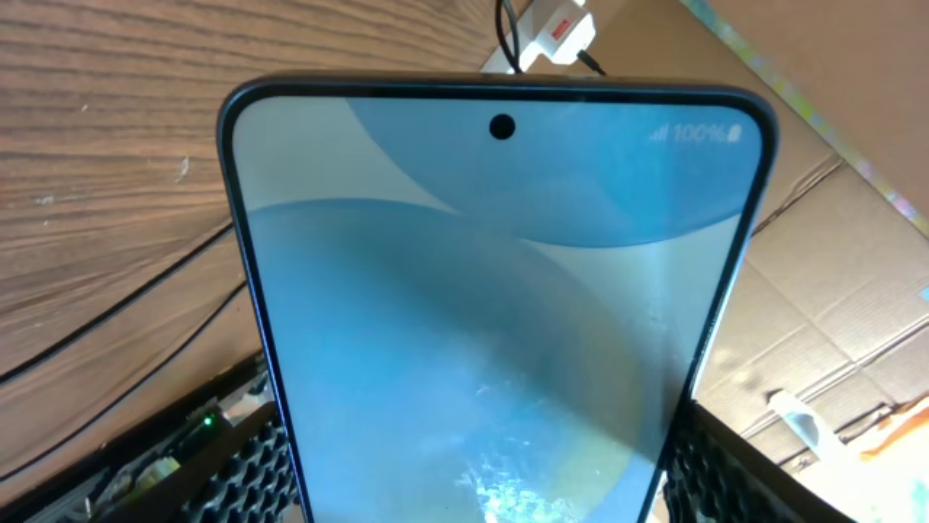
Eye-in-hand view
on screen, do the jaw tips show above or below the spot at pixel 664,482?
In the picture, the jaw tips are above the spot at pixel 664,482.
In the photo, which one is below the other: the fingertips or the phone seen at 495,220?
In the photo, the fingertips are below the phone seen at 495,220.
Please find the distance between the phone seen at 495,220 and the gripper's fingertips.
I'd put it at 4.9cm.
